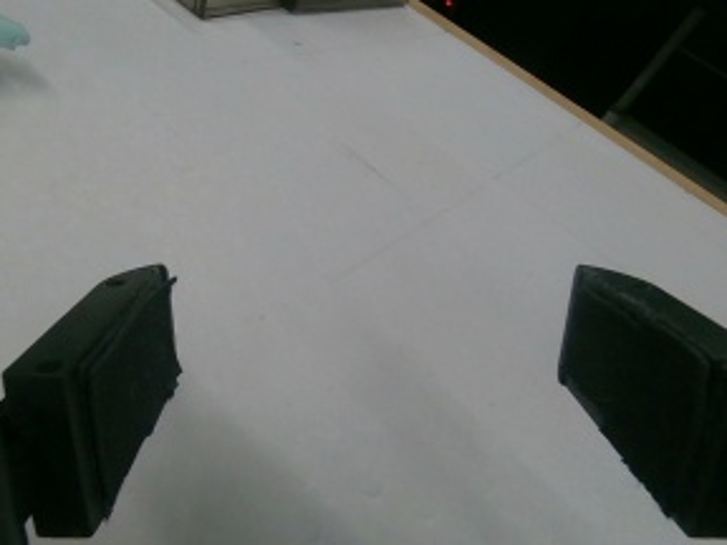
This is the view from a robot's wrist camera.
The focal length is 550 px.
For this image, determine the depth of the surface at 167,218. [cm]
16.8 cm
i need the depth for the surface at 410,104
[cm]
29.6 cm
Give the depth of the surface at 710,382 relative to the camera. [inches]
2.7 in
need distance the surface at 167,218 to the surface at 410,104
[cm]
17.1 cm
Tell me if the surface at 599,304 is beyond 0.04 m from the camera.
Yes
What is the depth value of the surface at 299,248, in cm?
18.2 cm
